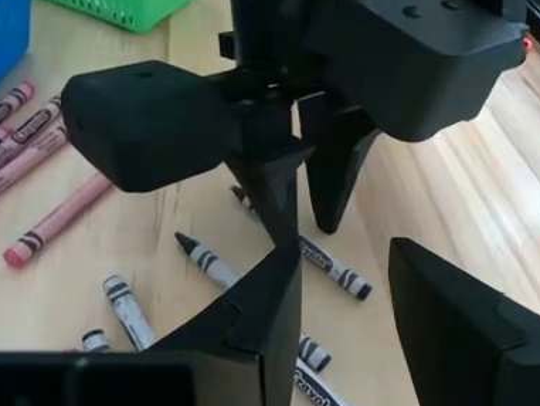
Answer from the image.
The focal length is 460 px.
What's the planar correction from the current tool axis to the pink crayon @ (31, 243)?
Go 13.1 cm left and 4.2 cm down.
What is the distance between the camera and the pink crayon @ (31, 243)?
Depth: 19.9 cm.
